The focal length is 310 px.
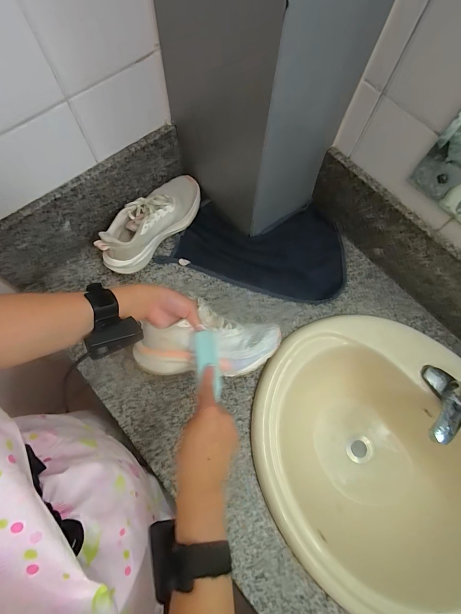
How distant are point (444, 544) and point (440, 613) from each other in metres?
0.10

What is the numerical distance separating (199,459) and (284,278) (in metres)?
0.39

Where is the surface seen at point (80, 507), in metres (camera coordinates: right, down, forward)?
(-0.149, 0.200, 0.309)

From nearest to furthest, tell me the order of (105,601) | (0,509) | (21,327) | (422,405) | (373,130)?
1. (0,509)
2. (105,601)
3. (21,327)
4. (373,130)
5. (422,405)

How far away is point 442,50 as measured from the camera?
38.0cm

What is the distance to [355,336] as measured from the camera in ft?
1.95

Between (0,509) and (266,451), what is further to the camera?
(266,451)

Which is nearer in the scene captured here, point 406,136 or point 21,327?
point 21,327

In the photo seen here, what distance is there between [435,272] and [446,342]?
0.497 ft

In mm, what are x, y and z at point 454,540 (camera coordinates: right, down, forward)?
(378, 393, 520)

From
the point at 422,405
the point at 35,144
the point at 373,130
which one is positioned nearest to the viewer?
the point at 35,144

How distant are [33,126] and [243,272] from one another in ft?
1.32

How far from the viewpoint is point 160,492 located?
501 mm

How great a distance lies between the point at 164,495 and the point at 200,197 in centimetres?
55.9

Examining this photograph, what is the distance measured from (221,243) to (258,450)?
400 mm

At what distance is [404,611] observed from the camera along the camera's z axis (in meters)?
0.45

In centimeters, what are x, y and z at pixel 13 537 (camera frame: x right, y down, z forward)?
(-14.9, 15.8, 21.3)

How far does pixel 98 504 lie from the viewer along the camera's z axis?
325 millimetres

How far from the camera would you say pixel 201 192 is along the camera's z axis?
650mm

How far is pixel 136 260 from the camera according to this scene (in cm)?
59.5

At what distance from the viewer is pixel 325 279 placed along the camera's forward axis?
24.18 inches

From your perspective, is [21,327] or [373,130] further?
[373,130]

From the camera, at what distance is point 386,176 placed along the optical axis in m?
0.54
